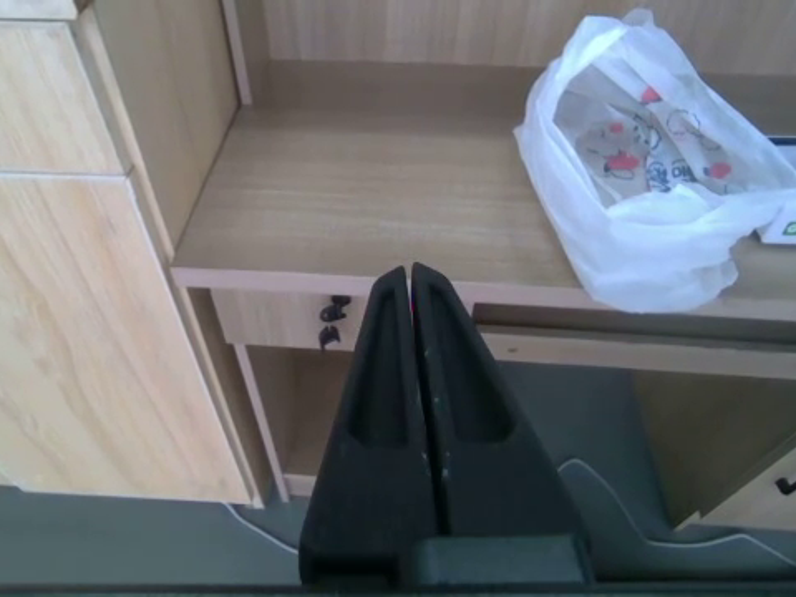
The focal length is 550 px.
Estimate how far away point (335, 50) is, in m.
0.820
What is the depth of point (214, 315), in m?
0.674
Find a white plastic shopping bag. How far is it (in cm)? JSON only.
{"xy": [659, 174], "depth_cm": 66.2}
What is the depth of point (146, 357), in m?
0.669
